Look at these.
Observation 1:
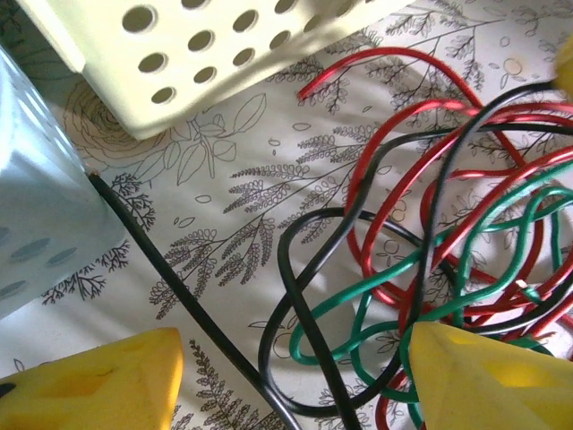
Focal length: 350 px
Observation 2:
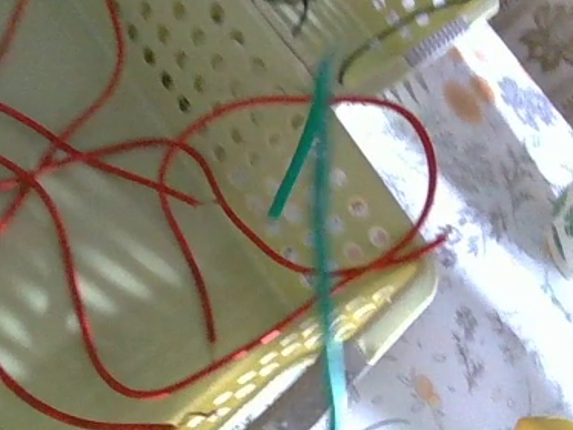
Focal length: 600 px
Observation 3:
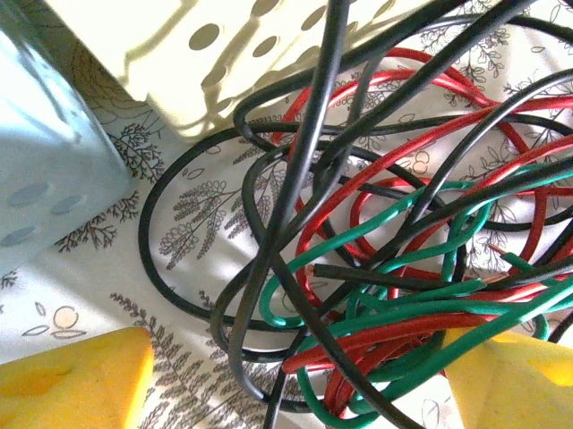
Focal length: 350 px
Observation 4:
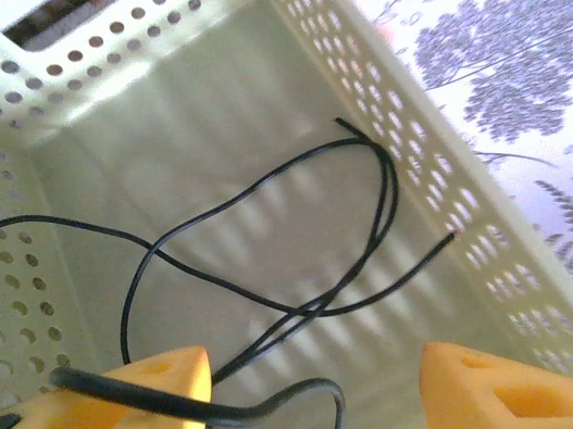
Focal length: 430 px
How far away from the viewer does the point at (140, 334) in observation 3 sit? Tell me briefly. About 8.9 cm.
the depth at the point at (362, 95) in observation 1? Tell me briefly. Somewhere near 14.5 cm.
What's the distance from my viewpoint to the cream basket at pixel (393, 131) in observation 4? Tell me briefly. It's 17.5 cm away.
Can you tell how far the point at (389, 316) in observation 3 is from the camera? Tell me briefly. 8.4 cm or so.
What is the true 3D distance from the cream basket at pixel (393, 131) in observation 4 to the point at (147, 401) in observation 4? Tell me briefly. Just about 14.3 cm.
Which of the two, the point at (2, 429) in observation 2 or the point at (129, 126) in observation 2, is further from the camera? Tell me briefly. The point at (129, 126) in observation 2.
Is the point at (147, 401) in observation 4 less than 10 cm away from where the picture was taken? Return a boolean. True
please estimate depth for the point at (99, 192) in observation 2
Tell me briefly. 26.4 cm from the camera.
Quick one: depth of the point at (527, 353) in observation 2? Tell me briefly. The point at (527, 353) in observation 2 sits about 39.2 cm away.
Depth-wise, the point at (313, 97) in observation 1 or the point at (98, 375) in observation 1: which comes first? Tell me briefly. the point at (98, 375) in observation 1
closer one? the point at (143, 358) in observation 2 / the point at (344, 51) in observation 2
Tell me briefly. It's the point at (143, 358) in observation 2.
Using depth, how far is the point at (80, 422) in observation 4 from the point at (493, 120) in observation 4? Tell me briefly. About 21.2 cm, straight-line.
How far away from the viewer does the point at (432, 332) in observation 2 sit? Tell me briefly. Looks like 35.2 cm.
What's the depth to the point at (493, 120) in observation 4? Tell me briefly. Close to 20.9 cm.
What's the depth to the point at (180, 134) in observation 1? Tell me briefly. Depth: 13.0 cm.
